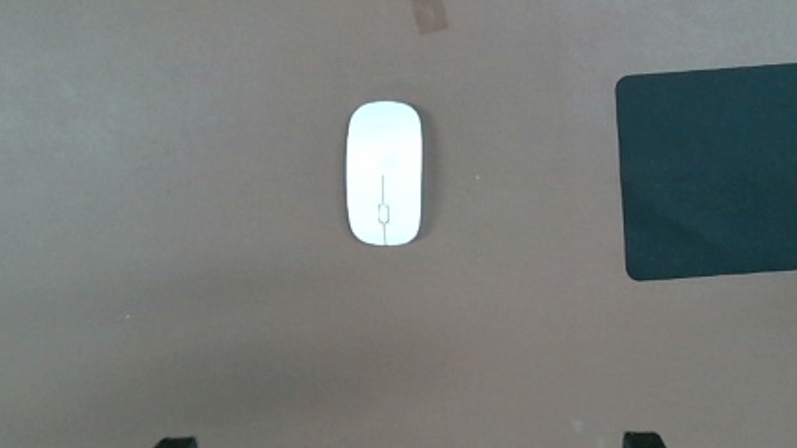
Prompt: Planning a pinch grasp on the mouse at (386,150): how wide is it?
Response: roughly 2.3 in

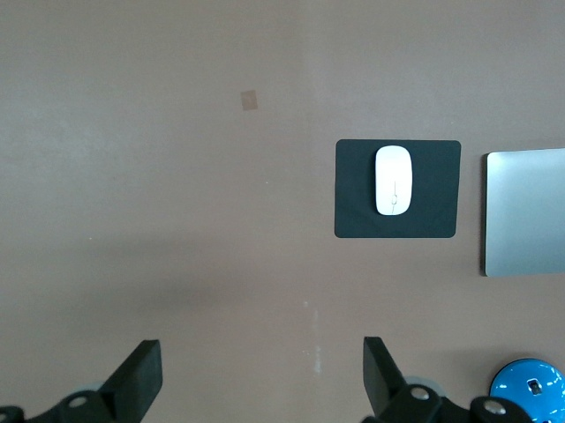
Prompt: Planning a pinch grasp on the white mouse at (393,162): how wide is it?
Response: roughly 2.4 in

